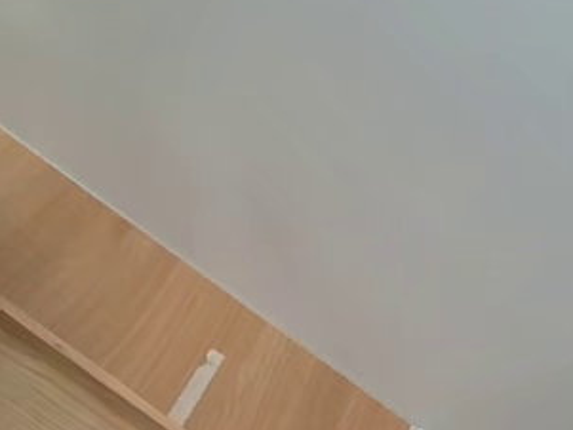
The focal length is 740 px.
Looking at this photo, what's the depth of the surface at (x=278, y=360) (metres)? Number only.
0.538
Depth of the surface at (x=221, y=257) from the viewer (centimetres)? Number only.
54.6
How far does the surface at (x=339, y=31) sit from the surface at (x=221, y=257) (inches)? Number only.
7.4
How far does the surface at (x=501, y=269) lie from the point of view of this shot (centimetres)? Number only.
48.0
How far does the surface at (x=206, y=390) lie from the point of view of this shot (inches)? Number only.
19.0
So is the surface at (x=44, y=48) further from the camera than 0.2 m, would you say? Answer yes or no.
yes
